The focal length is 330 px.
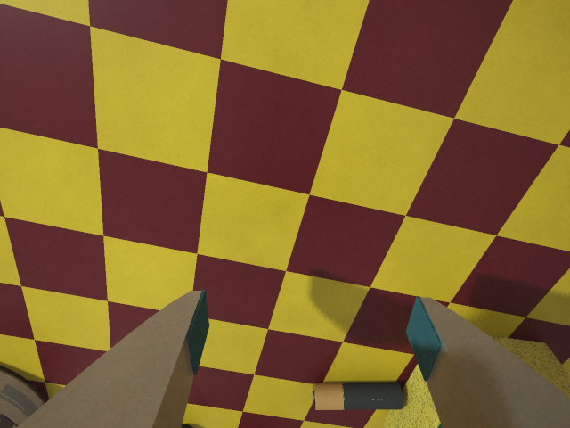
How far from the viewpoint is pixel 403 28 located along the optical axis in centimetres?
10.4

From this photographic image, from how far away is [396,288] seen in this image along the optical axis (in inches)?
6.36

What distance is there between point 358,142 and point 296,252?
0.057 m

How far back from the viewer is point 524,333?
0.176 metres

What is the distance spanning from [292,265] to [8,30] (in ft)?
0.437

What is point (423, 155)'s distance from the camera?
126mm

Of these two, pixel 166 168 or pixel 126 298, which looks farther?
pixel 126 298

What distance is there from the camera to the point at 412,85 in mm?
113

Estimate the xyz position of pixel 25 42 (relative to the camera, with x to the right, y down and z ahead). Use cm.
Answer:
(-8.5, -5.6, 10.9)

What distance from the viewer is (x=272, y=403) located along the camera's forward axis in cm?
21.6

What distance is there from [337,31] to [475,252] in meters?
0.111

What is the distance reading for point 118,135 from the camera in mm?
125

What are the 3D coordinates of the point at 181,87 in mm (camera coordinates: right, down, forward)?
(-36, -44, 115)

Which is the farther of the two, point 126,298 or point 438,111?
point 126,298

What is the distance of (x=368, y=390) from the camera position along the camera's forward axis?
19.2cm

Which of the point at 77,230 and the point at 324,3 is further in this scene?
the point at 77,230

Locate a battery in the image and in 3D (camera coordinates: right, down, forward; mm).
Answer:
(357, 396), at (41, 104, 190)

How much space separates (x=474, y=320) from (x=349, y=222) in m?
0.092
